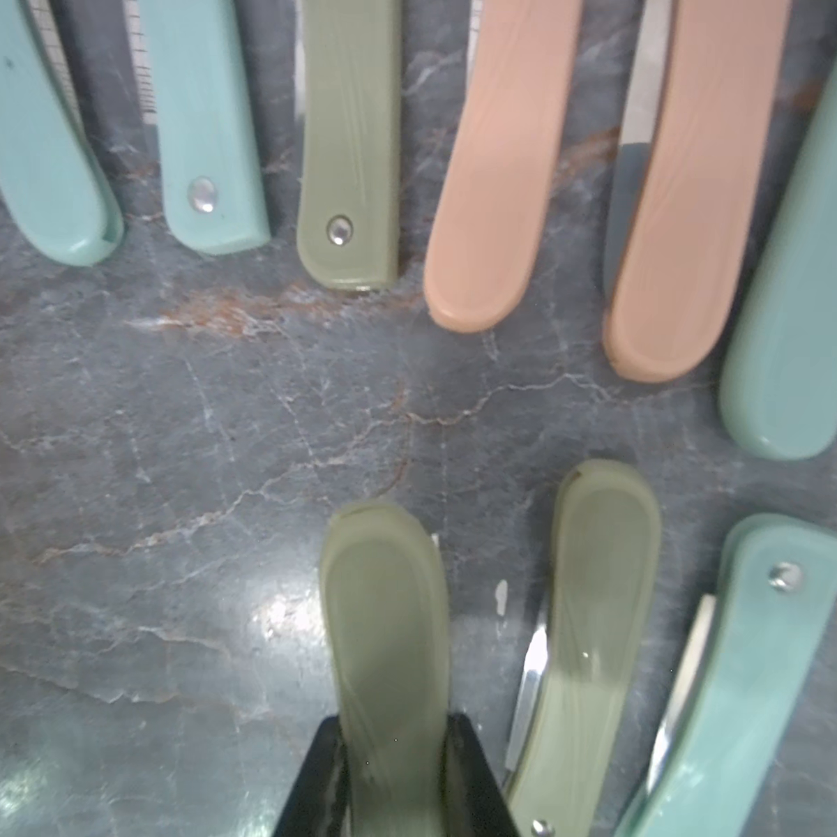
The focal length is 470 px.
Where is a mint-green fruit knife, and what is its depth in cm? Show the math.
Pixel: (349, 65)
Edge pixels: (303, 145), (399, 145)
Apparent span = 399 − 303 = 96 px
Physical span ≈ 2.1 cm
Depth = focal length × physical span / apparent span = 470 × 2.1 / 96 = 10.3 cm
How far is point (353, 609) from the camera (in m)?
0.084
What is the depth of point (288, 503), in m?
0.122
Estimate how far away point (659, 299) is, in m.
0.098
